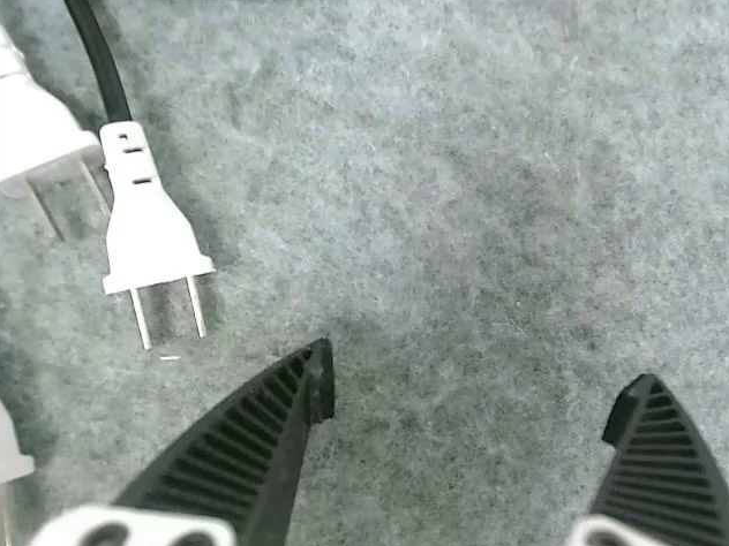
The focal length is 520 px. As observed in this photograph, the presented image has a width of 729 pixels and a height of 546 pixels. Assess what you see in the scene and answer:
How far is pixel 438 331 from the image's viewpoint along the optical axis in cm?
14.7

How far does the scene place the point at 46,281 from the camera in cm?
13.1

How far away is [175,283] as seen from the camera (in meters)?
0.136

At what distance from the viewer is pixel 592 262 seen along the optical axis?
16.1 centimetres

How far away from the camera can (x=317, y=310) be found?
142 millimetres

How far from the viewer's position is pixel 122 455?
0.419ft

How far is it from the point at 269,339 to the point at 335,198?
4.3 cm

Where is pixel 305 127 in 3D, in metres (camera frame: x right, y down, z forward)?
(-0.017, -0.042, 0.150)

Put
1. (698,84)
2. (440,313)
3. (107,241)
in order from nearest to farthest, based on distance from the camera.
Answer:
(107,241)
(440,313)
(698,84)

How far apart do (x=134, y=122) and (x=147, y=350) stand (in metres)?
0.060

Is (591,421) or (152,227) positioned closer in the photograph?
(152,227)

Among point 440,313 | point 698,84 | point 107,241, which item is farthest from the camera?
point 698,84

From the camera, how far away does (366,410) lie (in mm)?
140

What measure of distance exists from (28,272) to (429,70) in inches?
4.88

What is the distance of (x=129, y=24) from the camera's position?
14.5 cm

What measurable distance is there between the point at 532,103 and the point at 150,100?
0.114 metres

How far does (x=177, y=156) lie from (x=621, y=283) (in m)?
0.137

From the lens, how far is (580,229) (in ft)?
0.530

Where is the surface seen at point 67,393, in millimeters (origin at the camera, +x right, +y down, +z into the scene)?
(-72, 29, 128)

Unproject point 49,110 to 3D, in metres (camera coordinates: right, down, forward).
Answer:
(-0.077, -0.040, 0.128)

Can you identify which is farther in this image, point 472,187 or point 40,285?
point 472,187

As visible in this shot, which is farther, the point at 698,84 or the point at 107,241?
the point at 698,84

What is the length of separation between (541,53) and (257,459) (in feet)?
0.494
